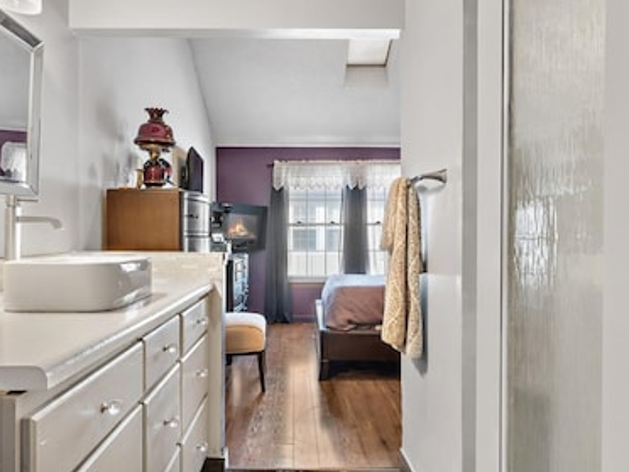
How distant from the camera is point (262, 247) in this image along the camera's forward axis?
24.2 feet

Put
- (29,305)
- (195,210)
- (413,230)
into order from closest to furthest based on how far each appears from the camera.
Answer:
(29,305), (413,230), (195,210)

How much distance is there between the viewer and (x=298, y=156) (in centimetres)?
763

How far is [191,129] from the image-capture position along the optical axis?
5.78 m

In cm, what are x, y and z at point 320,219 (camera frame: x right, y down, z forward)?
(7, -23, 763)

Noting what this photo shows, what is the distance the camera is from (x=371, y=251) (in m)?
7.52

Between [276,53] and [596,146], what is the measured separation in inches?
216

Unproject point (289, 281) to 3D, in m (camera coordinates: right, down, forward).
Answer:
(-0.34, 0.61, 7.52)

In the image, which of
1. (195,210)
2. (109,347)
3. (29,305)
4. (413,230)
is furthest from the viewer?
(195,210)

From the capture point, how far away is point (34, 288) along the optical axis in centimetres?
142

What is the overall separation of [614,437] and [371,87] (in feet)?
20.7

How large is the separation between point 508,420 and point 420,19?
1961 millimetres

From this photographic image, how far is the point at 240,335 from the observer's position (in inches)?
144

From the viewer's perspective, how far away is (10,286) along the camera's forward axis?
1.44m

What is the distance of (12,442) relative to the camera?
0.81 m

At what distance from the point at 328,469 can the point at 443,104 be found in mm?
1747

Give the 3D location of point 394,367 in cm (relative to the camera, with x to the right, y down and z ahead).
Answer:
(63, 105, 452)

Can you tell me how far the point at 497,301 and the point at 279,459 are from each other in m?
2.24

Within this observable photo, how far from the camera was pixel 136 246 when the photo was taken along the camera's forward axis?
10.1ft

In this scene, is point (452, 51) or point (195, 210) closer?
point (452, 51)

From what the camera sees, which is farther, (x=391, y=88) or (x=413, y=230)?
(x=391, y=88)

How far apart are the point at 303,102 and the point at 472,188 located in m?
5.12

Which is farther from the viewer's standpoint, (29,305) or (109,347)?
(29,305)
